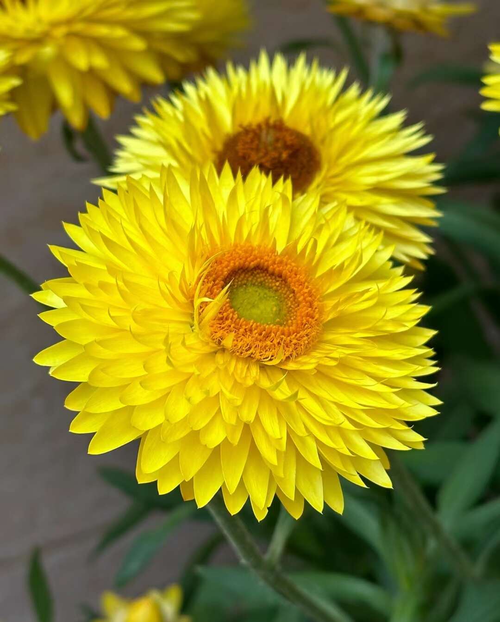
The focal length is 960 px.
| gripper opening for the orange floral disc at 262,304 (inches) | 0.8 |
| less depth (the strawflower bloom at 236,340 vs the green stem at 429,518) | strawflower bloom |
| estimated width of the strawflower bloom at 236,340 (inches) | 2.5 |
